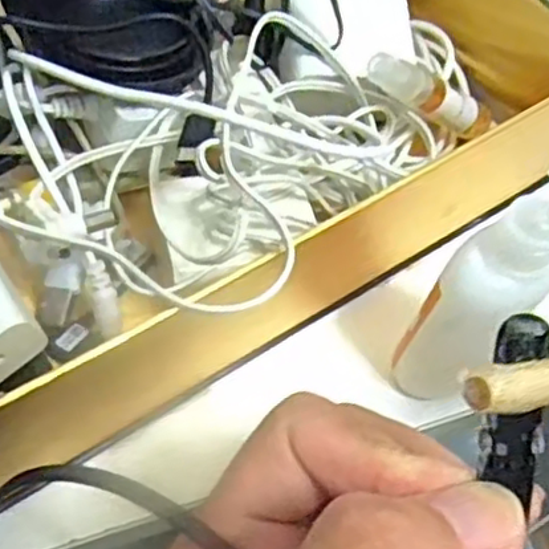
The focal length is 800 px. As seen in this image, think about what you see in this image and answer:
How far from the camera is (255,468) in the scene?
0.555ft

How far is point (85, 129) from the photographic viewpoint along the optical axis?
0.278m

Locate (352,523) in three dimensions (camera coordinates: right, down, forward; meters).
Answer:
(0.013, 0.041, 0.133)

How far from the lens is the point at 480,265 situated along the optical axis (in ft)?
0.722

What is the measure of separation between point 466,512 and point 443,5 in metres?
0.254

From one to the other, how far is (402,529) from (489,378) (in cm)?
2.9

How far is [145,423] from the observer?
25.2 centimetres

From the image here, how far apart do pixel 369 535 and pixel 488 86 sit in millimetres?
246

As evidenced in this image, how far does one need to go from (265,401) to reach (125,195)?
85mm

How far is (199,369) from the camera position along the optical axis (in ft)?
0.863

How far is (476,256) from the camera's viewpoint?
22.1 cm

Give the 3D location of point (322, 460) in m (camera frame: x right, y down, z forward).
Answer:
(0.010, 0.038, 0.165)

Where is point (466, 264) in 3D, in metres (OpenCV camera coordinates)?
(0.051, -0.002, 0.223)

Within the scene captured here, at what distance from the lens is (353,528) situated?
0.432 ft

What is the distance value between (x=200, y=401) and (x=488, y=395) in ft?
0.466

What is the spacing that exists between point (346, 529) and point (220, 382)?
0.136 meters

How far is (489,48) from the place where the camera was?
0.338 meters

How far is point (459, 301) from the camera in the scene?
0.225m
